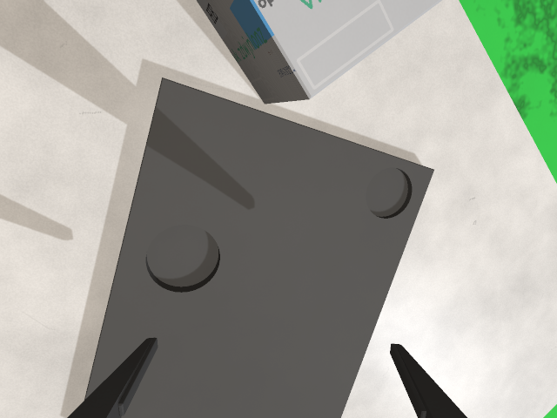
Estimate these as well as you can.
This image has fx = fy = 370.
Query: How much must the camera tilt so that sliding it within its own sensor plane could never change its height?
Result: Approx. 21°.
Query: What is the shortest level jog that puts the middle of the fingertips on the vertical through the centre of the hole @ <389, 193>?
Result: Approx. 0.094 meters.
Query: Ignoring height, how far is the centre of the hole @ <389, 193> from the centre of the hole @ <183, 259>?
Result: Approx. 0.117 meters.
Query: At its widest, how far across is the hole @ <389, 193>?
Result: Approx. 0.029 meters.
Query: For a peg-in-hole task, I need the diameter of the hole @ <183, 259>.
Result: Approx. 0.036 meters.
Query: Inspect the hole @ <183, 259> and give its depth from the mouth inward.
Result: Approx. 0.007 meters.
